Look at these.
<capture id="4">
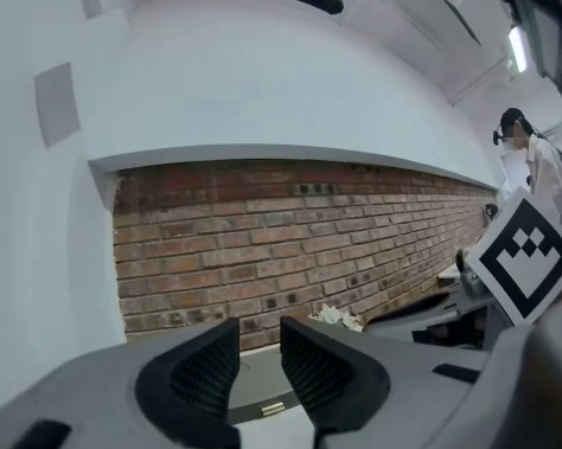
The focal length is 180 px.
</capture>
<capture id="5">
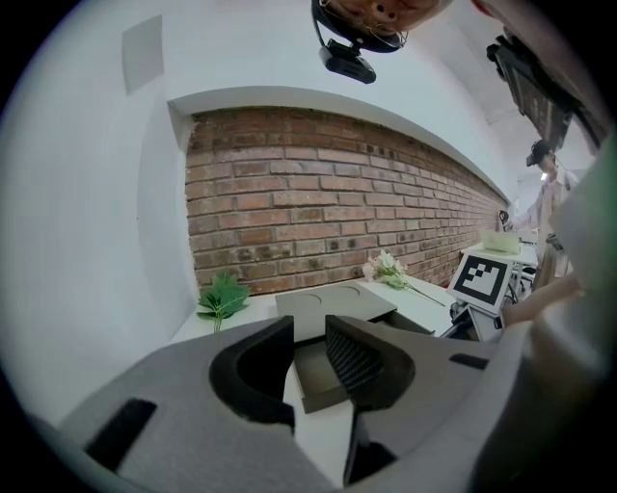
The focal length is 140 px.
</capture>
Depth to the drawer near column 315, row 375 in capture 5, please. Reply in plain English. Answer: The camera is 19 cm from the drawer near column 315, row 375 in capture 5.
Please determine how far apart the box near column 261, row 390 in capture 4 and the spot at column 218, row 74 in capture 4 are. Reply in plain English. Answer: Straight line: 99 cm.
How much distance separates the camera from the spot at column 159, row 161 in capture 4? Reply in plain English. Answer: It's 50 cm away.
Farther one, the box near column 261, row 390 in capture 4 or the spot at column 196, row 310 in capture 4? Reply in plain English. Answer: Probably the spot at column 196, row 310 in capture 4.
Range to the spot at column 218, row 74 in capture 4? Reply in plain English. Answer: 56 cm, roughly.
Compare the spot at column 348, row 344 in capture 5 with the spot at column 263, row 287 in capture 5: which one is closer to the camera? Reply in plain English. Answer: The spot at column 348, row 344 in capture 5 is closer.
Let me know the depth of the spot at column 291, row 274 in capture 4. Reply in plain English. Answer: I'd estimate 64 cm.
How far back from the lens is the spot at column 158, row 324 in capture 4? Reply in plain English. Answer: That's 44 cm.
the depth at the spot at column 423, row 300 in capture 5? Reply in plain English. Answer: Depth: 34 cm.
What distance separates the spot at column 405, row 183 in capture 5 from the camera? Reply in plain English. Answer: 62 cm, roughly.
